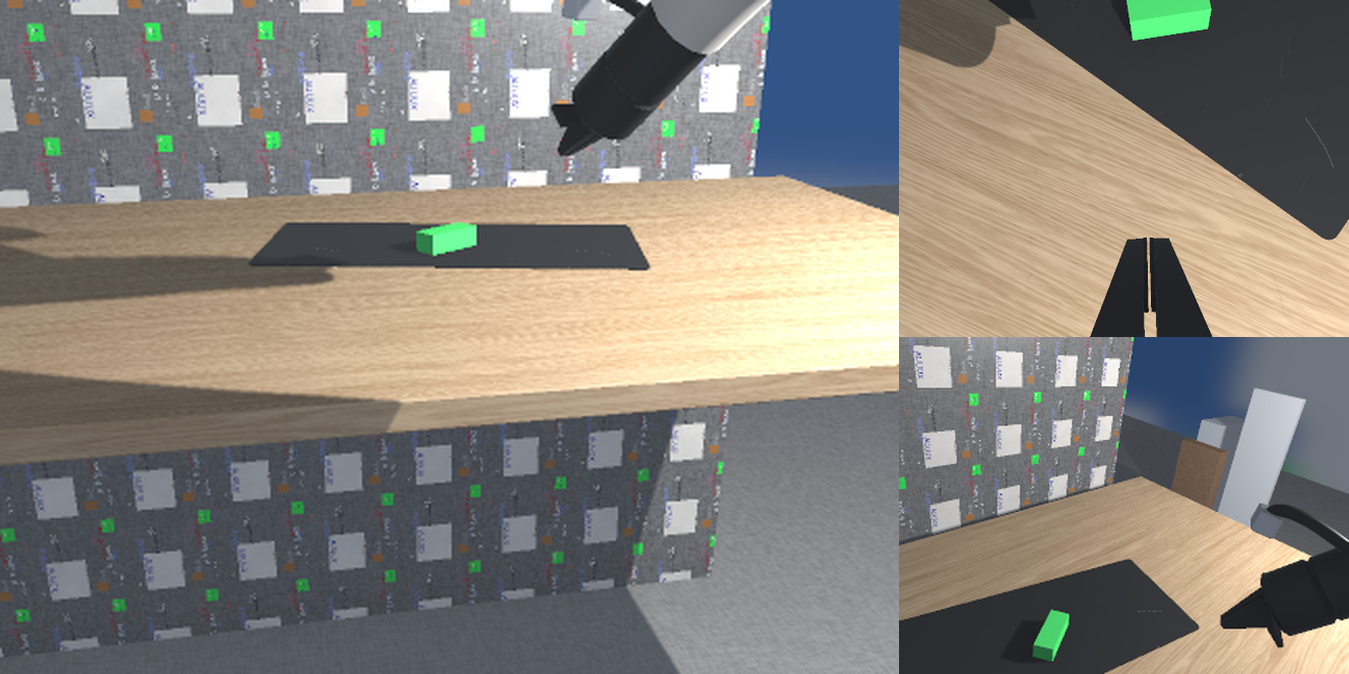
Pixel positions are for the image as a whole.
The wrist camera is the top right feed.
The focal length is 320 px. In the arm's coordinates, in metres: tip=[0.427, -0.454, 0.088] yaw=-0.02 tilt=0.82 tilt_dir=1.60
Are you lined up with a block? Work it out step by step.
Block: at (1168, 10)
Where the gripper would land if lowered vertically: (1157, 253)
Offset right in the image: about 0.018 m
Offset up in the image: about 0.214 m
Image right, in the arm's axes = (cos(yaw), sin(yaw)) = (cos(-0.02), sin(-0.02)) = (1.000, -0.020)
Image up, in the arm's axes = (-sin(yaw), cos(yaw)) = (0.020, 1.000)
Move = offset right * image right + offset up * image up = 0.018 * (1.000, -0.020) + 0.214 * (0.020, 1.000) = (0.022, 0.214) m
Target = tip + move = (0.427, -0.454) + (0.022, 0.214) = (0.449, -0.240) m
Length of the move = sqrt(0.022^2 + 0.214^2) = 0.215 m
Lined up (within 0.02 m)? 0.215 >= 0.02, so no
